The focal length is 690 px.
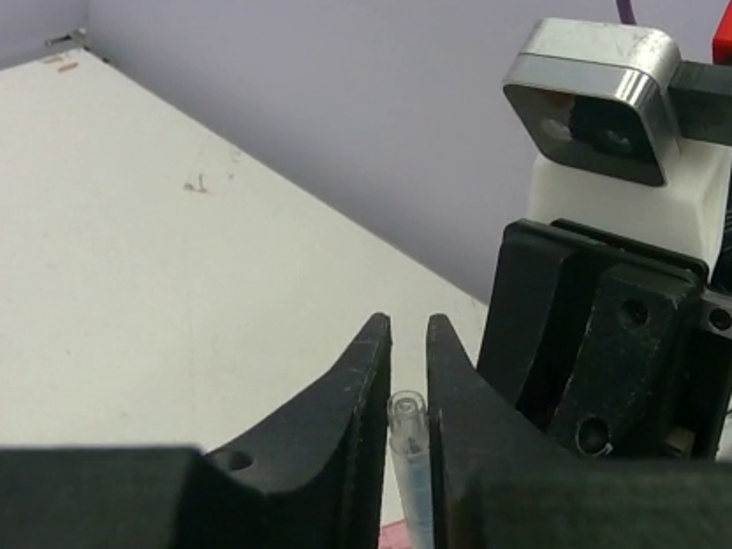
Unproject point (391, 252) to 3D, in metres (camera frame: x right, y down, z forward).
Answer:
(0.031, -0.026, 0.792)

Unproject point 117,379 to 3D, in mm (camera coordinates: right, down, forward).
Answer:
(-194, 82, 565)

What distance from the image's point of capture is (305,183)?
878 millimetres

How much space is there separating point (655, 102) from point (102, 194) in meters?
0.641

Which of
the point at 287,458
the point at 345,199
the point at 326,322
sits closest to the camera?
the point at 287,458

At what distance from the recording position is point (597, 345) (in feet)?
0.561

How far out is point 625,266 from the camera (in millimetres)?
176

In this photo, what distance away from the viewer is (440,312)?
74.8cm

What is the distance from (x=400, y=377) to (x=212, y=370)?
175mm

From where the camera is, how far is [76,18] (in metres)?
0.895

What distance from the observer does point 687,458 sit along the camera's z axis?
7.49 inches

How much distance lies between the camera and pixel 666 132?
0.163 m

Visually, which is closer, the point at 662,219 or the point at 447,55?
the point at 662,219

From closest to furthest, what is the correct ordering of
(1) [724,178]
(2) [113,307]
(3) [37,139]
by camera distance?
(1) [724,178], (2) [113,307], (3) [37,139]

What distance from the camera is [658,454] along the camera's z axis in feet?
0.602

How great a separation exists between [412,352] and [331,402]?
1.966 ft

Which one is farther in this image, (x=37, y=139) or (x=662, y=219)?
(x=37, y=139)

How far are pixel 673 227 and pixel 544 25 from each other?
0.065 m

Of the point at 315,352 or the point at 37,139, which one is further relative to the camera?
the point at 37,139

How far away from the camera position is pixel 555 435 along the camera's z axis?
0.573ft

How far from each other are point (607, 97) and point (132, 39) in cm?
85.5

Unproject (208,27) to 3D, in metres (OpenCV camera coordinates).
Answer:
(-0.187, -0.296, 0.832)

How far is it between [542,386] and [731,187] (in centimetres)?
10.6
